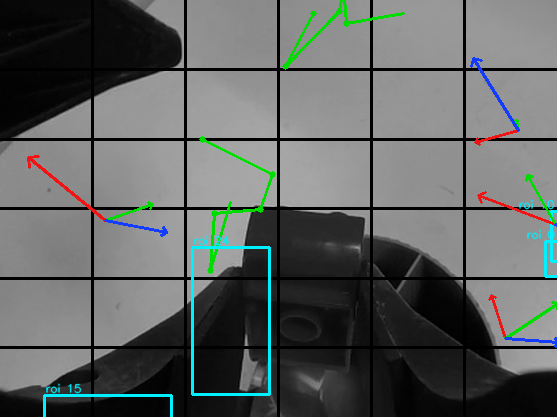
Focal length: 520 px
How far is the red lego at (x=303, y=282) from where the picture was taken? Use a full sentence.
From the lens, the red lego at (x=303, y=282) is about 141 mm away.
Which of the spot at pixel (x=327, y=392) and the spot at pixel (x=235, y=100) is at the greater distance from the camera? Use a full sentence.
For the spot at pixel (x=327, y=392) versus the spot at pixel (x=235, y=100), the deeper object is the spot at pixel (x=235, y=100).
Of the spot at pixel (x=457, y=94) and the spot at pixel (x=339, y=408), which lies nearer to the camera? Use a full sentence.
Weighing the spot at pixel (x=457, y=94) against the spot at pixel (x=339, y=408) for camera distance, the nearer is the spot at pixel (x=339, y=408).
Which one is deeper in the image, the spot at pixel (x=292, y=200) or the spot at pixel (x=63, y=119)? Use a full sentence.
Of the pair the spot at pixel (x=63, y=119) and the spot at pixel (x=292, y=200), the one farther out is the spot at pixel (x=63, y=119).
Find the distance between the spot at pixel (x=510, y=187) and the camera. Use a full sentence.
Measured from the camera, the spot at pixel (x=510, y=187) is 356 mm away.
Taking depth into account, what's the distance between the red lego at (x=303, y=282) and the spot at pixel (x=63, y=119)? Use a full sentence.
Measured in 3D, the distance from the red lego at (x=303, y=282) to the spot at pixel (x=63, y=119) is 472 mm.
